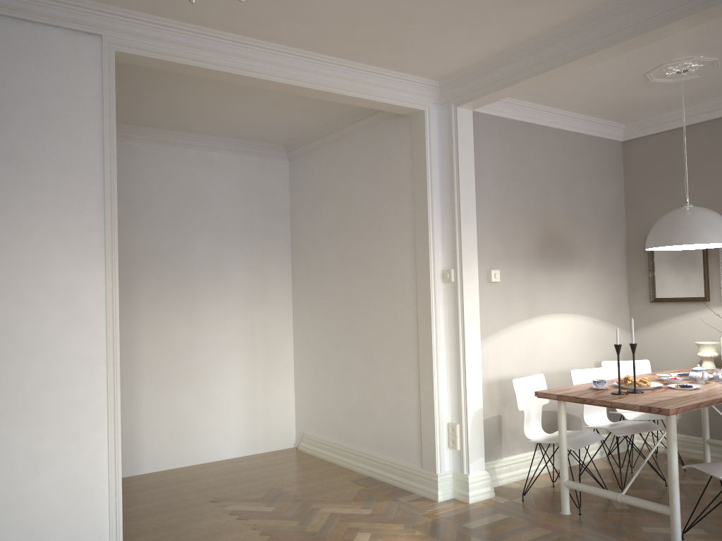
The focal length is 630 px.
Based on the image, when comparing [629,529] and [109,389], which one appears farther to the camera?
[629,529]

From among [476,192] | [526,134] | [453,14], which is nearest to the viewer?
[453,14]

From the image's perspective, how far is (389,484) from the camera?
4.52m

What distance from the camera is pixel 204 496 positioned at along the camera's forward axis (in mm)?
4357

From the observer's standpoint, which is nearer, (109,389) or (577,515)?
(109,389)

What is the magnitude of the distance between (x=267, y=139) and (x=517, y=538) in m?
3.80

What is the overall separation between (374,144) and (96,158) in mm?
2237

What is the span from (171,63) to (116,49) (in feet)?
0.94

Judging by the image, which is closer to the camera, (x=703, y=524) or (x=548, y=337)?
(x=703, y=524)

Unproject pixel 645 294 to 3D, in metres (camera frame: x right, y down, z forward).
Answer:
(2.43, 0.12, 5.34)

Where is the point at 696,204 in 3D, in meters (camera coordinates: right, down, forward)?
(2.68, -0.60, 4.98)

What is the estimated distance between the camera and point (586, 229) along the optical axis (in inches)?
204

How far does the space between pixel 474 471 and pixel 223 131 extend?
131 inches

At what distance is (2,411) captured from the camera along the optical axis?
276cm

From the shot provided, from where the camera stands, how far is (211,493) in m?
4.44

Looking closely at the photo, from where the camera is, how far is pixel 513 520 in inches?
147

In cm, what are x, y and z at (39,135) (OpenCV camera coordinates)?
(-149, -67, 289)

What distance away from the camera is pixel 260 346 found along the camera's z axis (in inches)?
221

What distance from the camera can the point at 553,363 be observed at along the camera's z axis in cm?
486

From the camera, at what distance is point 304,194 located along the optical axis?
5.63 metres

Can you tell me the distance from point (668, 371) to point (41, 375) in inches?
162

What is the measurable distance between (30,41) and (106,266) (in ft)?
3.57

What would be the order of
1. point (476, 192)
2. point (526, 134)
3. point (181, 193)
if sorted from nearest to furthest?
point (476, 192) → point (526, 134) → point (181, 193)
